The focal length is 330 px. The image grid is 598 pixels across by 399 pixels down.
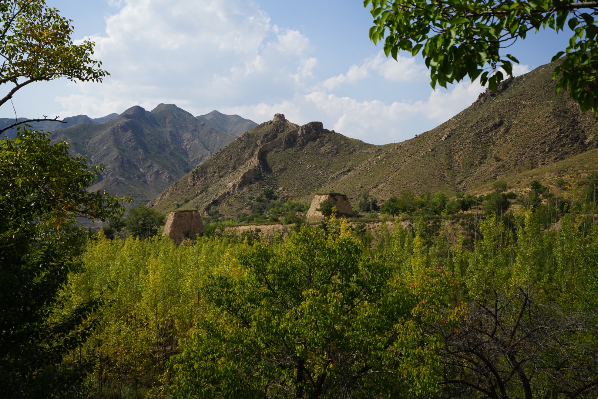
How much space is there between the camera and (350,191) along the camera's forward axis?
230 ft

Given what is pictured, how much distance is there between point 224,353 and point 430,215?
41826mm

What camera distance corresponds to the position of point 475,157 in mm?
60469

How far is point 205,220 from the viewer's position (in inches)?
2960

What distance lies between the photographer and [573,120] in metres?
55.5

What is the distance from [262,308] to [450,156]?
63.6 metres

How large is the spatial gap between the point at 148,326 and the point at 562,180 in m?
50.6

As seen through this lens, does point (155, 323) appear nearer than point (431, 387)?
No

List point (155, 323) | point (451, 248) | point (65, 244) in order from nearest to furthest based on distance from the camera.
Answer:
point (65, 244) → point (155, 323) → point (451, 248)

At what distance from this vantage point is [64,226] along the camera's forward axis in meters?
6.53

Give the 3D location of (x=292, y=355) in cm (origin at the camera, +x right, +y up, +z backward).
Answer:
(-14, -326, -696)

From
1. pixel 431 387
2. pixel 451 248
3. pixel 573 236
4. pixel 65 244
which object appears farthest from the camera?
pixel 451 248

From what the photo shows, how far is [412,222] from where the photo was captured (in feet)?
139

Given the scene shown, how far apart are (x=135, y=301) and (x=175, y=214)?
3472 cm

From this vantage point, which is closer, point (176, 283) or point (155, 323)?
point (155, 323)

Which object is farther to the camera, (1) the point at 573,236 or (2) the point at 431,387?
(1) the point at 573,236

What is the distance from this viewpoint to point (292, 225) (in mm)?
48094

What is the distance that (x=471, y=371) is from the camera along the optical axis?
7715 mm

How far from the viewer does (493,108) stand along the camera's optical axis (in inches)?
2581

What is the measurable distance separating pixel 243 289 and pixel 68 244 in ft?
12.5

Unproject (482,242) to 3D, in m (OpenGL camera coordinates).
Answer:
(11.29, -2.67, -20.47)

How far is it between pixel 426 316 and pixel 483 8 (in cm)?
573

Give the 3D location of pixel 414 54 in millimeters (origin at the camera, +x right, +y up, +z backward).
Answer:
(971, 1217, -2799)
